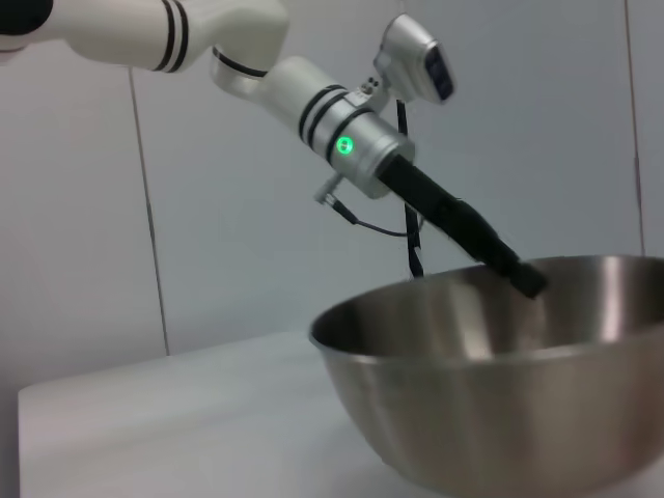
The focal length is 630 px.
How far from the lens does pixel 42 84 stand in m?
0.775

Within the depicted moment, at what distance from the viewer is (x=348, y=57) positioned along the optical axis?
37.54 inches

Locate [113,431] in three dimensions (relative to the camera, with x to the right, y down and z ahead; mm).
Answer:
(-206, 165, 580)

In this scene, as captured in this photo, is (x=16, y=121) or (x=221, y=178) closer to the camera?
(x=16, y=121)

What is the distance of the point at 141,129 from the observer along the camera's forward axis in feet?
2.723

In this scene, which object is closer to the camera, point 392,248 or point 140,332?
point 140,332

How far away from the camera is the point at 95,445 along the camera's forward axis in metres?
0.548

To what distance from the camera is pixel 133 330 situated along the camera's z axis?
83.7 centimetres

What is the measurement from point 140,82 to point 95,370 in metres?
0.378

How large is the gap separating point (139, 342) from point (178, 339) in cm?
5.2

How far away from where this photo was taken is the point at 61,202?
79.3cm

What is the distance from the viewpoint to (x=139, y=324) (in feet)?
2.756

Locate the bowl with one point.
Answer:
(498, 375)

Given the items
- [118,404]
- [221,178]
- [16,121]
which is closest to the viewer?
[118,404]

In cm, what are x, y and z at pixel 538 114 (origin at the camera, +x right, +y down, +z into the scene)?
(23.8, -16.2, 75.4)

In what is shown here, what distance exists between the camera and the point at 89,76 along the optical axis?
0.797 meters

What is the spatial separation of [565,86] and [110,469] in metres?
0.602

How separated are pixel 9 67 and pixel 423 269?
2.119ft
